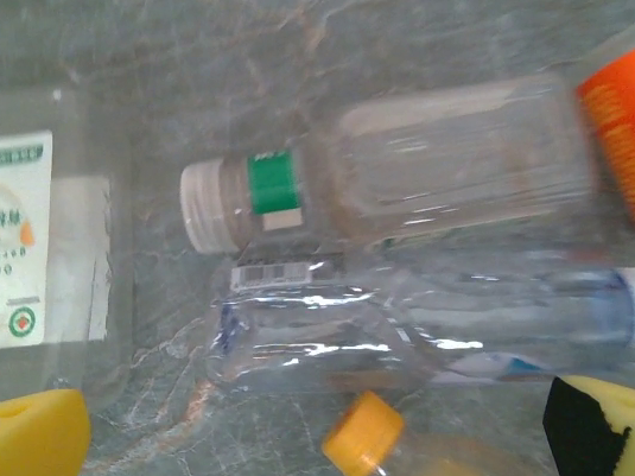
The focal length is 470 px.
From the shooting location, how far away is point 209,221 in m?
0.188

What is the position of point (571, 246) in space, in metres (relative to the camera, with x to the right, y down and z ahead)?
(0.123, 0.004, 0.226)

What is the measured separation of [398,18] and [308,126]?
82mm

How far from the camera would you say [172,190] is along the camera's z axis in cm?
23.9

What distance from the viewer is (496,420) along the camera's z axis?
0.690ft

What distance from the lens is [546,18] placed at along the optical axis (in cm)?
25.4

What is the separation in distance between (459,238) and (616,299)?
62 mm

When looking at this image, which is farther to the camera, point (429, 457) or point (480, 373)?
point (429, 457)

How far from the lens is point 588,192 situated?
0.599 feet

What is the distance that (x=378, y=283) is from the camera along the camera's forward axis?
0.603ft

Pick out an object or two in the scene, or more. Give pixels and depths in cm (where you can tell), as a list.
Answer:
- crushed clear bottle (433, 328)
- green-banded bottle (410, 175): 18.8 cm

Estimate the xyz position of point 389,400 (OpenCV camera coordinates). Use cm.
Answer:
(3.3, 7.4, 21.4)

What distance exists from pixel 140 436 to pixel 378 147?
0.168 meters

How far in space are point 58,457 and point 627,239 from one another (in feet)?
0.804

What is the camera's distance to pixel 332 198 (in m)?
0.186

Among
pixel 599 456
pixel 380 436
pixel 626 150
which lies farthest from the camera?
pixel 626 150

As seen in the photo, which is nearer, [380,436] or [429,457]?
[380,436]

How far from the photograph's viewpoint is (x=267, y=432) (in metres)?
0.212
